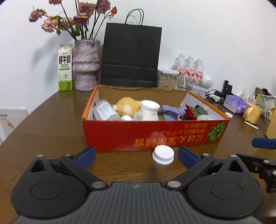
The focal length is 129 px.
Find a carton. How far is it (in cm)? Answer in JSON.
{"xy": [65, 67], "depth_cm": 51.7}
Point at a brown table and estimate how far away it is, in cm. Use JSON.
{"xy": [52, 124], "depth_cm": 29.4}
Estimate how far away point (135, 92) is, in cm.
42.7
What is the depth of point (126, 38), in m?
0.496
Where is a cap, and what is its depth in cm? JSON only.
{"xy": [163, 155], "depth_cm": 22.1}
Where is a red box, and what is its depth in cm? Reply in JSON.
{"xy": [155, 134], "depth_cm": 22.9}
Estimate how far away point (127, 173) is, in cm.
19.6
